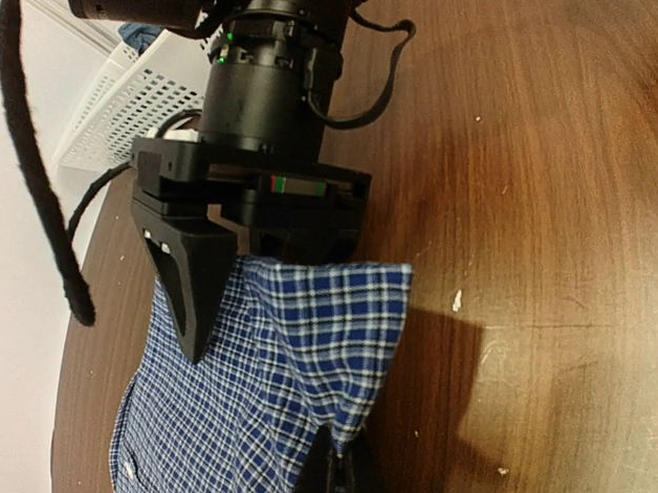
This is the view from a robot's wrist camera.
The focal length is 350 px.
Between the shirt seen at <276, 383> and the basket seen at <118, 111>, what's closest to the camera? The shirt
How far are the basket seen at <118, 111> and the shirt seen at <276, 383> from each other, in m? About 0.342 m
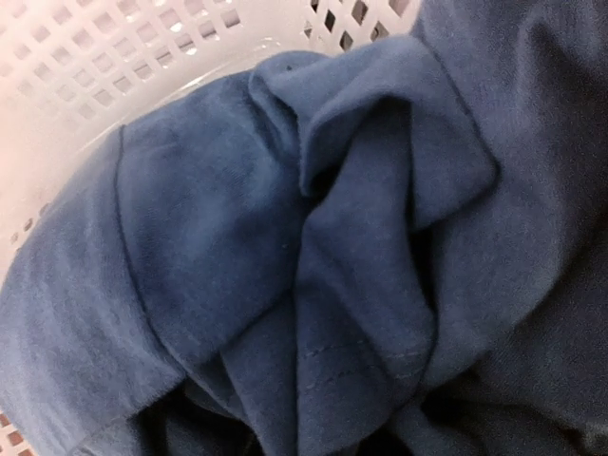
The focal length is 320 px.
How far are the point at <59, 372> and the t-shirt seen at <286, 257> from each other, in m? About 0.089 m
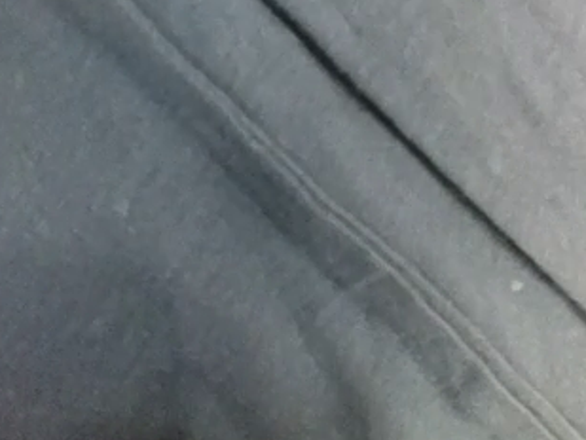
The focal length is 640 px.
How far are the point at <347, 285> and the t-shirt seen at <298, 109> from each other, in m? About 0.033 m
